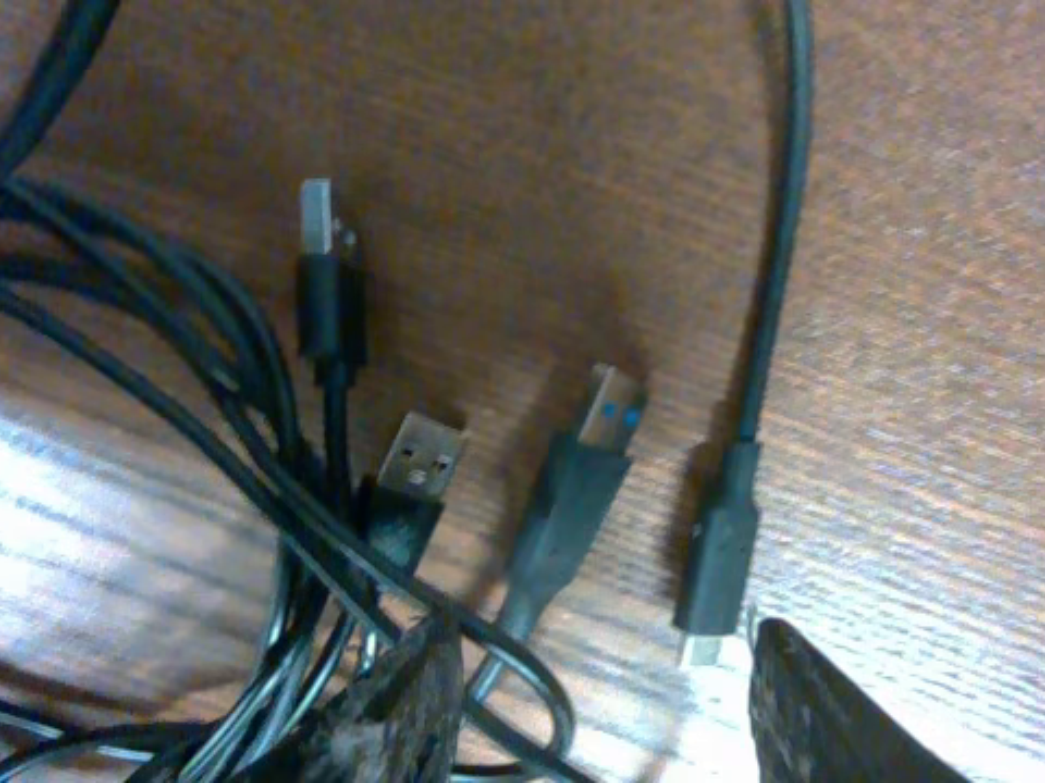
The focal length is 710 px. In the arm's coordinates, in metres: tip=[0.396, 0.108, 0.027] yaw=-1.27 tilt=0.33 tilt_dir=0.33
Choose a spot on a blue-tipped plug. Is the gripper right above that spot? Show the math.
Blue-tipped plug: pixel (586, 468)
Going straight down, the gripper lands at: (614, 559)
Gap right in the image ≈ -0.005 m
Gap up in the image ≈ 0.018 m
Image right, in the arm's axes = (cos(yaw), sin(yaw)) = (cos(-1.27), sin(-1.27)) = (0.296, -0.955)
Image up, in the arm's axes = (-sin(yaw), cos(yaw)) = (0.955, 0.296)
Move = gap right · image right + gap up · image up = -0.005 · (0.296, -0.955) + 0.018 · (0.955, 0.296) = (0.016, 0.010) m
Goal = tip + move = (0.396, 0.108) + (0.016, 0.010) = (0.412, 0.118) m
Distance to move = √(0.016² + 0.010²) = 0.019 m
Lined up (within 0.02 m)? 0.019 < 0.02, so yes
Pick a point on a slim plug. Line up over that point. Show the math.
Slim plug: pixel (717, 557)
Going straight down, the gripper lands at: (614, 559)
Gap right in the image ≈ 0.018 m
Gap up in the image ≈ 0.002 m
Image right, in the arm's axes = (cos(yaw), sin(yaw)) = (cos(-1.27), sin(-1.27)) = (0.296, -0.955)
Image up, in the arm's axes = (-sin(yaw), cos(yaw)) = (0.955, 0.296)
Move = gap right · image right + gap up · image up = 0.018 · (0.296, -0.955) + 0.002 · (0.955, 0.296) = (0.007, -0.017) m
Goal = tip + move = (0.396, 0.108) + (0.007, -0.017) = (0.403, 0.091) m
Distance to move = √(0.007² + (-0.017)²) = 0.018 m
Lined up before the move (within 0.02 m)? 0.018 < 0.02, so yes
